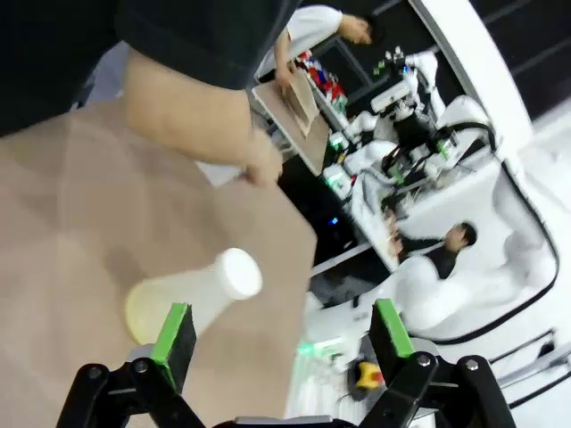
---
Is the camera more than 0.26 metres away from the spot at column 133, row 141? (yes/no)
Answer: yes
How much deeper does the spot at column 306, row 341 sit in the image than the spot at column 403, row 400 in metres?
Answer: 0.79 metres
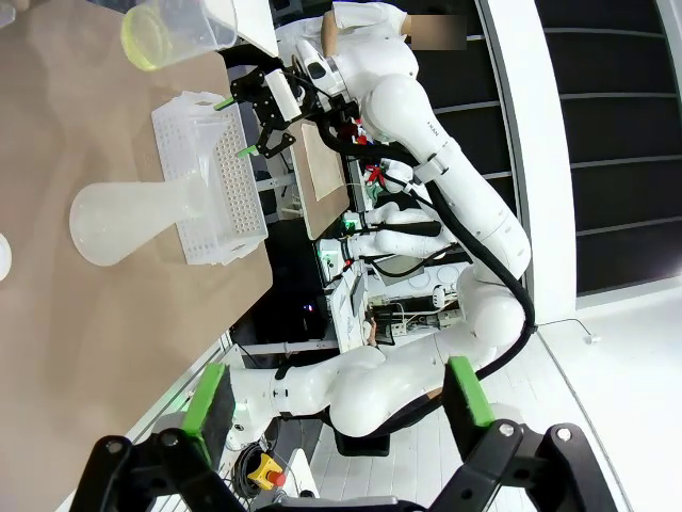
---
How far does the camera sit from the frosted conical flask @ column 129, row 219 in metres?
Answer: 0.39 metres
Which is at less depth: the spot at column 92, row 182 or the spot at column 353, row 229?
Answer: the spot at column 92, row 182
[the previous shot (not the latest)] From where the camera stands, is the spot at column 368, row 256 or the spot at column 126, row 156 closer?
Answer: the spot at column 126, row 156
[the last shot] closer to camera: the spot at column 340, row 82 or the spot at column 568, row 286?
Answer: the spot at column 340, row 82
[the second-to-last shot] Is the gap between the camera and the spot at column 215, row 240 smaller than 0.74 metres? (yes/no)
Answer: yes
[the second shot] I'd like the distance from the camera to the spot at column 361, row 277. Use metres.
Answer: 2.58 metres
